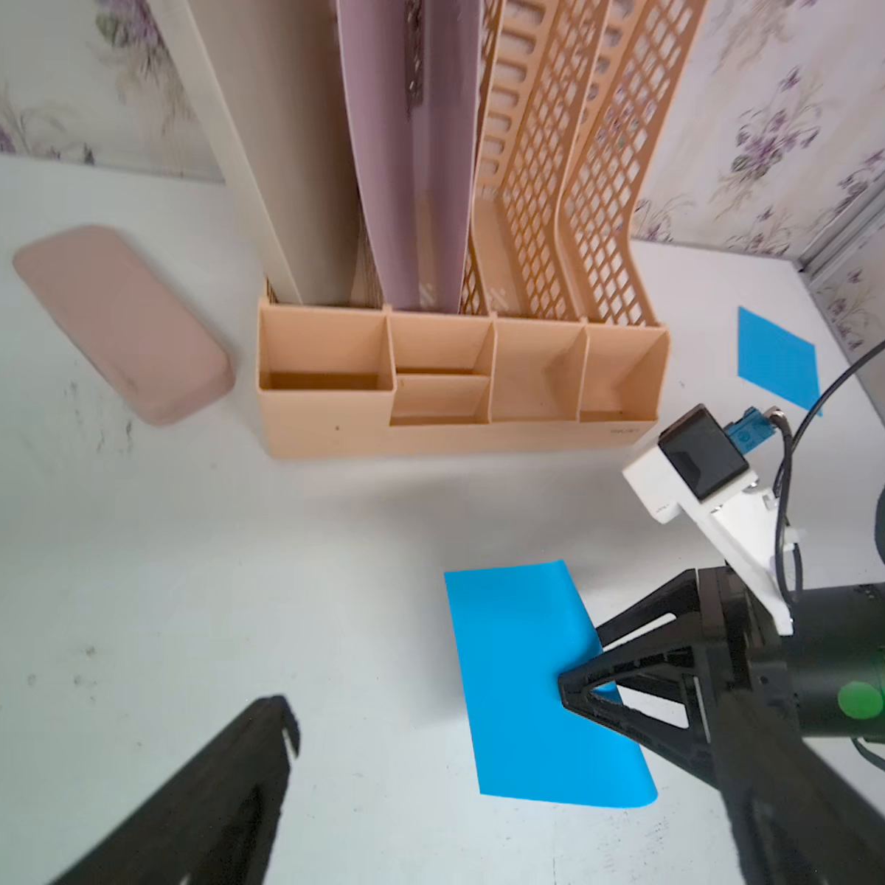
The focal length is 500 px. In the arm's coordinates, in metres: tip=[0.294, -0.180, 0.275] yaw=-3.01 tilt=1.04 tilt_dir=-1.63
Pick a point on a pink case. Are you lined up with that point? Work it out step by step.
Pink case: at (120, 315)
Spot straight below the gripper: (375, 742)
Offset right in the picture ≈ -0.217 m
Offset up in the picture ≈ 0.250 m
Picture right, in the arm's axes = (cos(yaw), sin(yaw)) = (cos(-3.01), sin(-3.01)) = (-0.991, -0.131)
Picture up, in the arm's axes = (-sin(yaw), cos(yaw)) = (0.131, -0.991)
Move = offset right · picture right + offset up · picture up = -0.217 · (-0.991, -0.131) + 0.250 · (0.131, -0.991) = (0.248, -0.219) m
Target = tip + move = (0.294, -0.180) + (0.248, -0.219) = (0.542, -0.399) m
Length of the move = √(0.248² + (-0.219)²) = 0.331 m
Lined up (within 0.02 m)? 0.331 ≥ 0.02, so no
